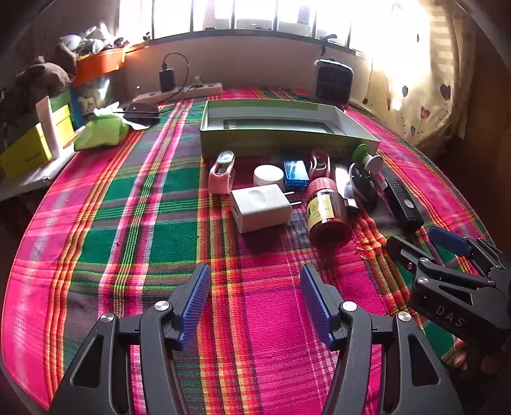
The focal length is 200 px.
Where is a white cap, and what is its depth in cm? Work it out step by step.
Pixel: (267, 173)
Opposite edges: (253, 174), (283, 177)
Size in pixels = √((283 - 253)² + (177 - 174)²) = 30 px
Real size ≈ 2.6 cm
Depth = focal length × real size / size in pixels = 200 × 2.6 / 30 = 17.3 cm
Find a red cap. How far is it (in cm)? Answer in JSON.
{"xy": [320, 183], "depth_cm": 15.4}
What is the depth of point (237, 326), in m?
0.10
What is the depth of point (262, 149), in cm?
21.5
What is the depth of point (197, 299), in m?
0.09
